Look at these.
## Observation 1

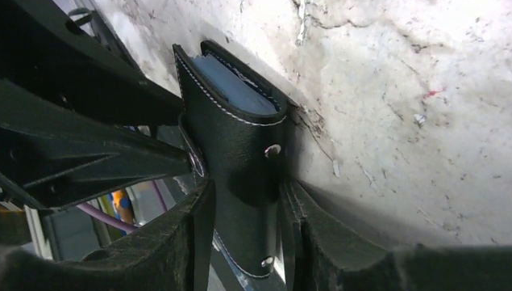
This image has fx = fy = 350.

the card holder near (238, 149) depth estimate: 0.14 m
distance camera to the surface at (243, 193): 0.15 m
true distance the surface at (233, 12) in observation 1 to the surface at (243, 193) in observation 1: 0.08 m
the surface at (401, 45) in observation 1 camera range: 0.08 m
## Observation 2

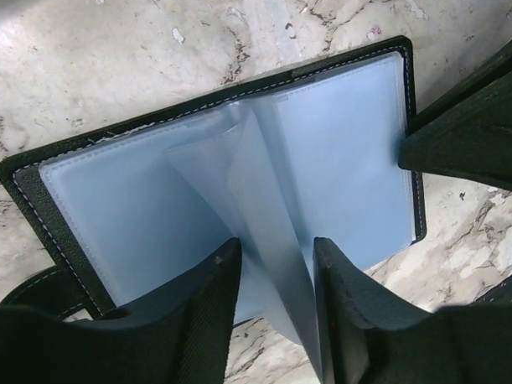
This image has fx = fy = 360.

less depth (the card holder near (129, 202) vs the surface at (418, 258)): The card holder near (129, 202)
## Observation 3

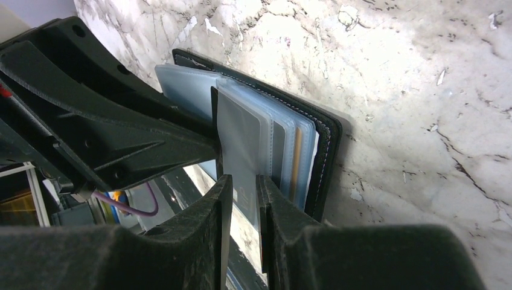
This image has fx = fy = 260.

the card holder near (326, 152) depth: 0.11 m
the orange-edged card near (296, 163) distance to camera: 0.13 m
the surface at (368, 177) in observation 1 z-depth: 0.11 m
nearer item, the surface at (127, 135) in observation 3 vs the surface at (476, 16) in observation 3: The surface at (476, 16) in observation 3
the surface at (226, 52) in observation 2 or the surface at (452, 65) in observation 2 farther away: The surface at (452, 65) in observation 2
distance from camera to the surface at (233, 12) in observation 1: 0.14 m
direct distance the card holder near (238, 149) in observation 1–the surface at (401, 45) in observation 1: 0.07 m
